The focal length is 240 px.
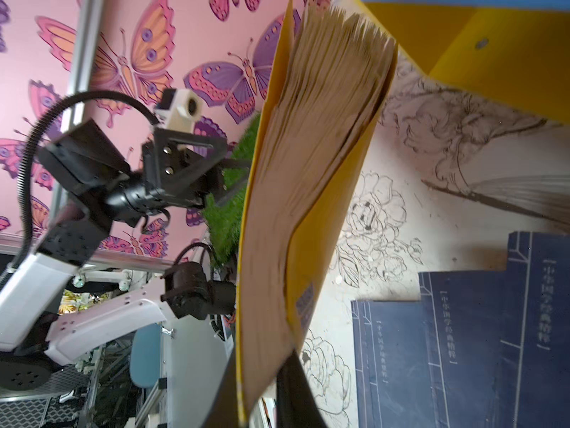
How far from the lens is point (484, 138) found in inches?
9.52

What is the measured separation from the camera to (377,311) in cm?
25.3

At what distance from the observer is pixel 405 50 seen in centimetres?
25.9

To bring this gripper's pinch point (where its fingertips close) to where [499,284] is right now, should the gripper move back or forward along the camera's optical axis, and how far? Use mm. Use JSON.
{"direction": "forward", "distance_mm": 93}

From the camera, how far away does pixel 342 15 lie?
0.338 feet

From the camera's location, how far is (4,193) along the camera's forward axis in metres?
0.501

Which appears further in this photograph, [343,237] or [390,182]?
[343,237]

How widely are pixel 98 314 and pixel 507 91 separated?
1.909 feet

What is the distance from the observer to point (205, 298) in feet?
1.390

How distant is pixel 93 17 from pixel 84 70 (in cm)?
8.9

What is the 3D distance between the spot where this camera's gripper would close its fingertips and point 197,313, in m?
0.375

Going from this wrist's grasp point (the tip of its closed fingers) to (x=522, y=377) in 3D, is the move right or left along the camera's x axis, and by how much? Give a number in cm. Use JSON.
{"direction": "right", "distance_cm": 15.1}

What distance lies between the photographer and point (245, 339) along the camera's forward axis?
7.0cm

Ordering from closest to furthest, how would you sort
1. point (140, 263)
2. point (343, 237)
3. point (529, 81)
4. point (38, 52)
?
point (529, 81)
point (343, 237)
point (38, 52)
point (140, 263)

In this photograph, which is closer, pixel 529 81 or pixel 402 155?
pixel 529 81

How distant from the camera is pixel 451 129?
0.265 meters

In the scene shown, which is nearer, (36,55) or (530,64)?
(530,64)

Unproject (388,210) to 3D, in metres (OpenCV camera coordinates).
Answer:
(0.120, -0.004, 0.298)

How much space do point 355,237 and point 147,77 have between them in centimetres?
52.1

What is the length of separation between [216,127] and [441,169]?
50.8cm

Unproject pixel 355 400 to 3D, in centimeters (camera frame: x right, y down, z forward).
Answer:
(7.5, 19.1, 27.8)

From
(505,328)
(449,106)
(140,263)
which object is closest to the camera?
(505,328)

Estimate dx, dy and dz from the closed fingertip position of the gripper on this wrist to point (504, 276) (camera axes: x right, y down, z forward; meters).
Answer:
(0.163, -0.007, 0.092)

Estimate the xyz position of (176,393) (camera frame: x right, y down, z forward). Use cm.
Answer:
(-30.4, 46.8, 65.4)

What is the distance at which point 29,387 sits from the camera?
0.335m

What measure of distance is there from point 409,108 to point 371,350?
25.9cm

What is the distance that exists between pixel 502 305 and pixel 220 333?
0.498 metres
